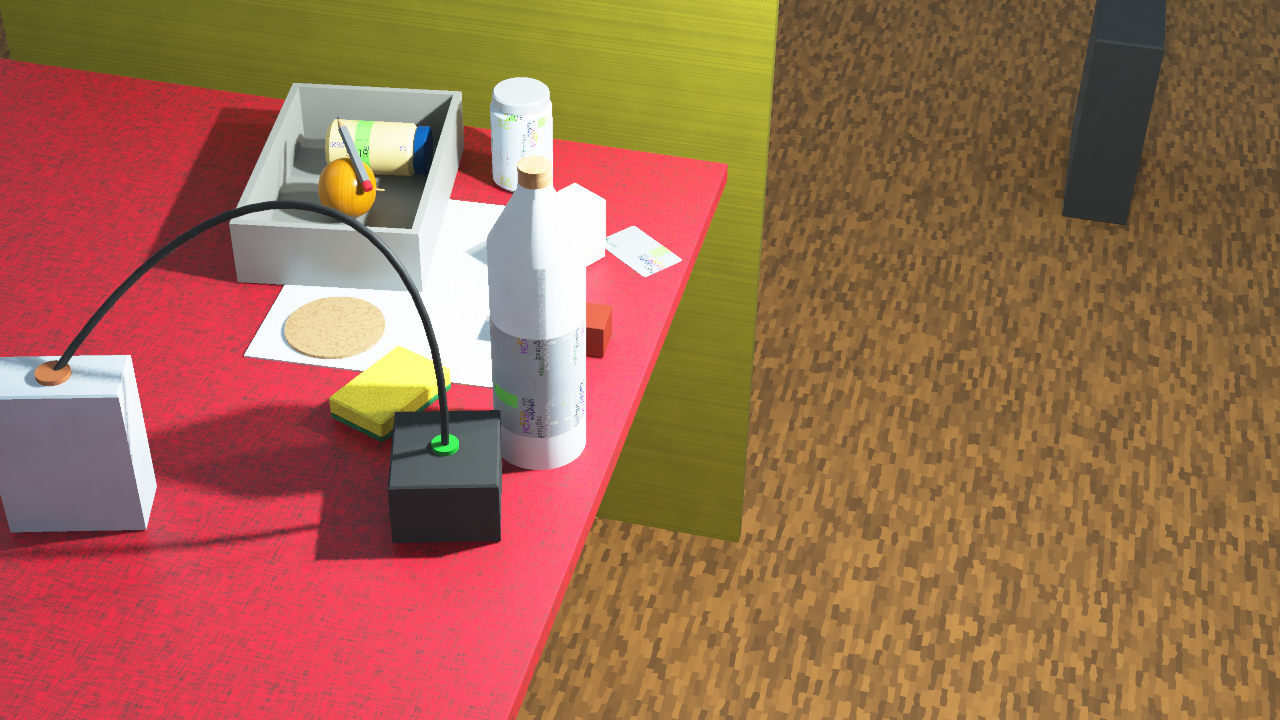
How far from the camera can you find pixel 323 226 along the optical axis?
6.169 ft

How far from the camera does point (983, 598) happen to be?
2740 mm

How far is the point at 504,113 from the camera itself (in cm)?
201.9

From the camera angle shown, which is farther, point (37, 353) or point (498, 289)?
point (37, 353)

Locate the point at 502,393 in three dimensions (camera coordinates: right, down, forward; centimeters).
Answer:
(-12.7, 3.1, 166.1)

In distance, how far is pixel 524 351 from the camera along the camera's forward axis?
1615mm

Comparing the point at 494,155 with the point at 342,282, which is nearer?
the point at 342,282

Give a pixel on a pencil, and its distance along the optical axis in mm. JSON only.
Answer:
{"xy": [354, 156], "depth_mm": 1980}

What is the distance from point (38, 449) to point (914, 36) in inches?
116.99

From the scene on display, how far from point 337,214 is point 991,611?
1.533 metres

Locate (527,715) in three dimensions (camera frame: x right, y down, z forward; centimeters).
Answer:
(-15.9, 50.3, 254.2)

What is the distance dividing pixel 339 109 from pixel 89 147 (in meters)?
0.304

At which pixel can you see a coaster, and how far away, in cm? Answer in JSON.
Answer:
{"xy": [335, 327], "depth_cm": 186.0}

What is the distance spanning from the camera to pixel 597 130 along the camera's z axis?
95.66 inches

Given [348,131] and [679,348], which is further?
[679,348]

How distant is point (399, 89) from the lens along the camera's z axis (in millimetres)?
2109

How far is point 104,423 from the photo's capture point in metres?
1.546

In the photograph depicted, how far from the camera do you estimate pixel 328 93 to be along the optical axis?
2113 millimetres

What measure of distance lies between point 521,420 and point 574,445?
6.5cm
